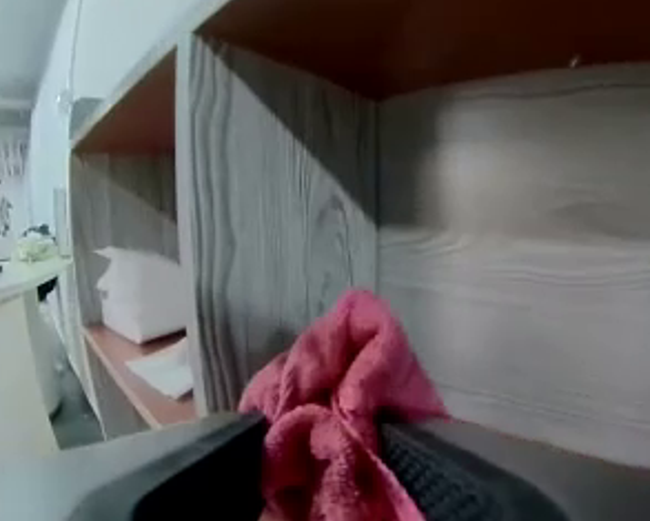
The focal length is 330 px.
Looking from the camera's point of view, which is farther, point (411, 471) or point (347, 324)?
point (347, 324)

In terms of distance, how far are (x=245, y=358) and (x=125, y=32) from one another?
0.754 meters

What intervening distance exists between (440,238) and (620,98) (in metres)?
0.123

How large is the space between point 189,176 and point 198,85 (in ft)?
0.120

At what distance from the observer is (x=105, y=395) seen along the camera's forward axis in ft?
1.194

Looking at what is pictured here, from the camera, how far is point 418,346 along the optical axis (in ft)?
0.700

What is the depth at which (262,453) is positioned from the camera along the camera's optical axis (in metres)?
0.096

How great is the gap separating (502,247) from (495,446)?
128 millimetres

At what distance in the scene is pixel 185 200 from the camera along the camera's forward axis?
0.123m

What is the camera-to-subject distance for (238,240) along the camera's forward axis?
0.462ft

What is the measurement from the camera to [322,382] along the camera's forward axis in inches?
4.03

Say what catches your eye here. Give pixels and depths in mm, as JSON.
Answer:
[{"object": "cloth", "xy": [329, 397], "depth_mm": 100}]

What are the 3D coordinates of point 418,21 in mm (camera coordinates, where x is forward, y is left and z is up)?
(109, -36, 92)

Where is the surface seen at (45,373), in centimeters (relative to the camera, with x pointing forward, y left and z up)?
(126.3, 130.3, -54.7)

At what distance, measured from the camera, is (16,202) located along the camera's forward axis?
10.216 feet

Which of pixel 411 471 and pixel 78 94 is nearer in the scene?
pixel 411 471

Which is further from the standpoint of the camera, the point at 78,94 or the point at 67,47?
the point at 67,47

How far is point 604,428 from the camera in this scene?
0.140m
